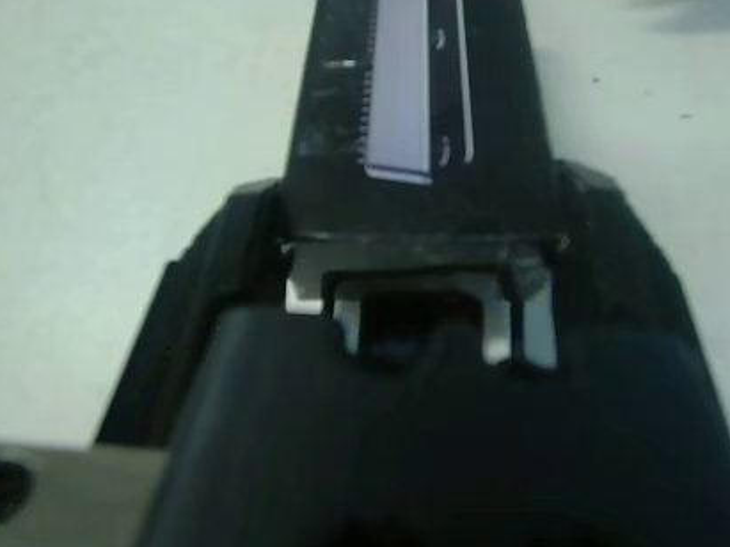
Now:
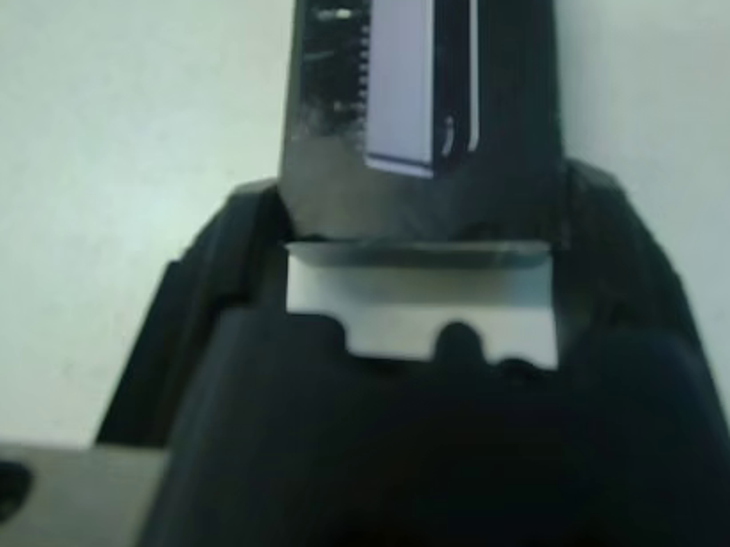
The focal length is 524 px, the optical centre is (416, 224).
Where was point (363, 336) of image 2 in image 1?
hidden
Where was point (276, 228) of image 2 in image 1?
on the gripper
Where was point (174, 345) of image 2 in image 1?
on the gripper
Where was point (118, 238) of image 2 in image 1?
hidden
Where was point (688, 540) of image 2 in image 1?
on the gripper
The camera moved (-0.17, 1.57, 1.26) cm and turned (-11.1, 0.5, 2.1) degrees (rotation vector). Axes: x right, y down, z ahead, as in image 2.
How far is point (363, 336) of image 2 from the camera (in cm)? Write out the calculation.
Match in image 1: hidden, so can't triangulate
Depth by eye ~ 12.5 cm
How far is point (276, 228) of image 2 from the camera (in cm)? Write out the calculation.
Match in image 1: it moves with the camera, so can't triangulate
Depth by eye ~ 9.7 cm
